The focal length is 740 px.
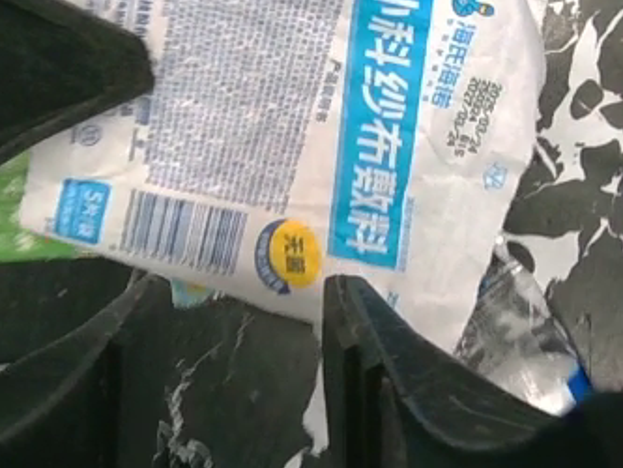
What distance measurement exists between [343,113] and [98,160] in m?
0.057

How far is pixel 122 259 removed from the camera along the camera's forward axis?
6.84 inches

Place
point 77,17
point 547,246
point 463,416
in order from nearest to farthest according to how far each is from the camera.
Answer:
point 463,416, point 77,17, point 547,246

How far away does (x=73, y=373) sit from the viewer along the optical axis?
91 mm

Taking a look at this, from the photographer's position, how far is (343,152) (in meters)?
0.168

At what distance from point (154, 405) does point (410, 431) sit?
2.94 inches

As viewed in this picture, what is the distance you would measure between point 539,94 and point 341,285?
0.228 ft

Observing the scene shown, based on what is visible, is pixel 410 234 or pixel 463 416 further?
pixel 410 234

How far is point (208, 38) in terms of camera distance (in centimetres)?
15.8

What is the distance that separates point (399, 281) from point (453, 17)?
0.198 feet

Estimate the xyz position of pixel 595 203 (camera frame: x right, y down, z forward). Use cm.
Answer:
(7.2, -0.8, 18.8)

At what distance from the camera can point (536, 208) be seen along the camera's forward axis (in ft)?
0.626

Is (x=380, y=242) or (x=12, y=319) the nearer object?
(x=380, y=242)

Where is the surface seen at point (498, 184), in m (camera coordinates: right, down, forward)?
(0.043, -0.012, 0.172)

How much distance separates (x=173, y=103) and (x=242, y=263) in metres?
0.040

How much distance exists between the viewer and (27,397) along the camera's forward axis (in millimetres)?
82

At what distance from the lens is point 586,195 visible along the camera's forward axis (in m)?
0.188

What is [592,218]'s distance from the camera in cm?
18.9

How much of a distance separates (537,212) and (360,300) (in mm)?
84

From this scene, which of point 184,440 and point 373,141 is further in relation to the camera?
point 184,440

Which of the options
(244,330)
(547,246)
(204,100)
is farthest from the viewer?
(244,330)

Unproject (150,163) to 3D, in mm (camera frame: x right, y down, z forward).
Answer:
(-37, -16, 168)

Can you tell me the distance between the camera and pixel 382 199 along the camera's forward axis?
0.169 meters
